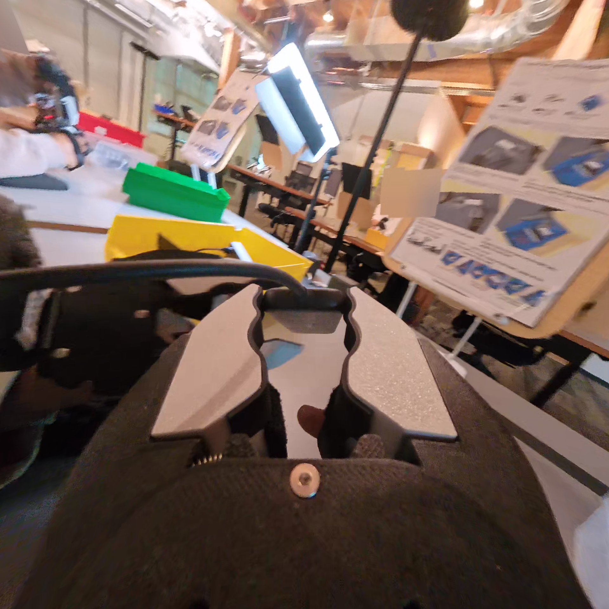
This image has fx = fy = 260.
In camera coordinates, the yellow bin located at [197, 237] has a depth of 0.532 m.
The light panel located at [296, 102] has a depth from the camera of 0.717 m.
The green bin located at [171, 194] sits 0.791 m from the camera.
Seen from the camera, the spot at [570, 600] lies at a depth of 0.040 m.
